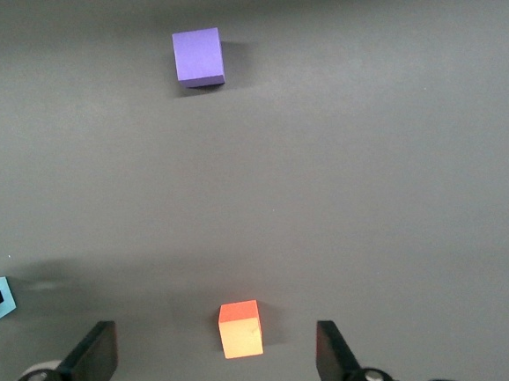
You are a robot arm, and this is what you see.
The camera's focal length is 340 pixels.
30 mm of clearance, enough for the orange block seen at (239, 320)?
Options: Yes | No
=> No
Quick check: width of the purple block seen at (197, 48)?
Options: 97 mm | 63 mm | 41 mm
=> 63 mm
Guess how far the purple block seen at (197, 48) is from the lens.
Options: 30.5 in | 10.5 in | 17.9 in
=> 17.9 in
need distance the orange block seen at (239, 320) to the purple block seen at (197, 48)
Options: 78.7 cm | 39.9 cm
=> 39.9 cm
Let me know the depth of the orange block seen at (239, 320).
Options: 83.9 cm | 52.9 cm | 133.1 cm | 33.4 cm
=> 52.9 cm
